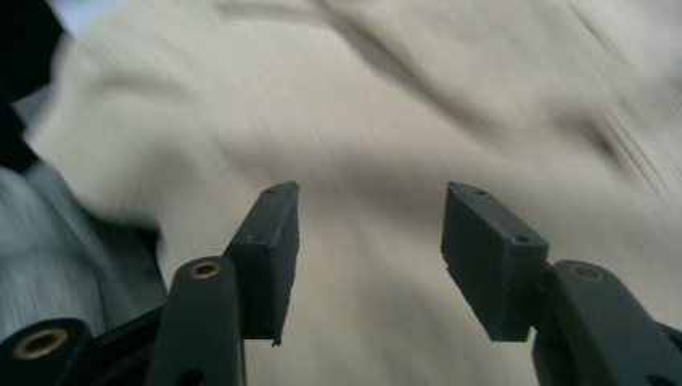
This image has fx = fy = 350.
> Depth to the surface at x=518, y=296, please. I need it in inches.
It's roughly 2.9 in from the lens.
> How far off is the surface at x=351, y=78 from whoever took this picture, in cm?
Close to 20.8 cm.
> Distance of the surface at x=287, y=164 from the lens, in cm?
Its depth is about 17.6 cm.
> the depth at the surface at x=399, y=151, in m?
Roughly 0.175 m from the viewpoint.
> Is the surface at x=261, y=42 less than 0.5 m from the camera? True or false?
true
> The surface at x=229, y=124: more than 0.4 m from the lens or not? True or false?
false
